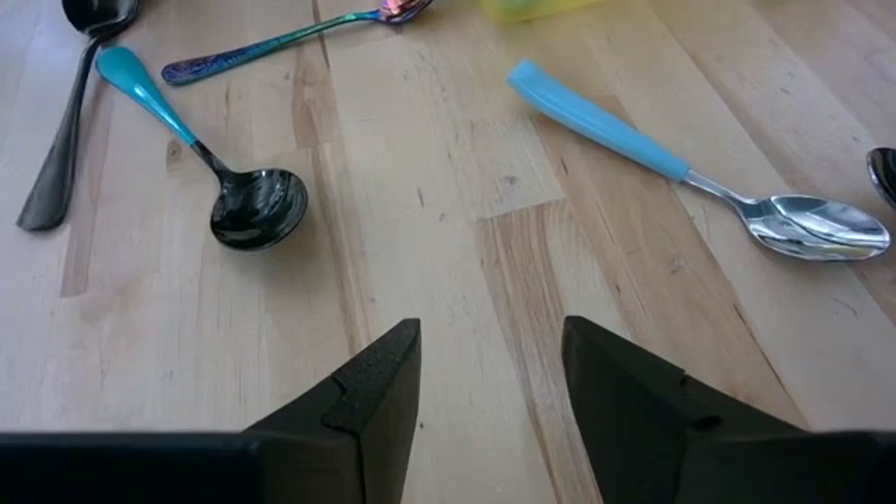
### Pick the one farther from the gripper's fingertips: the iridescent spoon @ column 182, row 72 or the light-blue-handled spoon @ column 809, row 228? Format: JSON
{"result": "iridescent spoon"}

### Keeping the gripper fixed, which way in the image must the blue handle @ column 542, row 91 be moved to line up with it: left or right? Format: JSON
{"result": "left"}

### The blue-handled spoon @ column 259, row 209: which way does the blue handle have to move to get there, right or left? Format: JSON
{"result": "left"}

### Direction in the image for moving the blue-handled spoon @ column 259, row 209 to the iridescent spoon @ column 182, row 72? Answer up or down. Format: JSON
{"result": "up"}

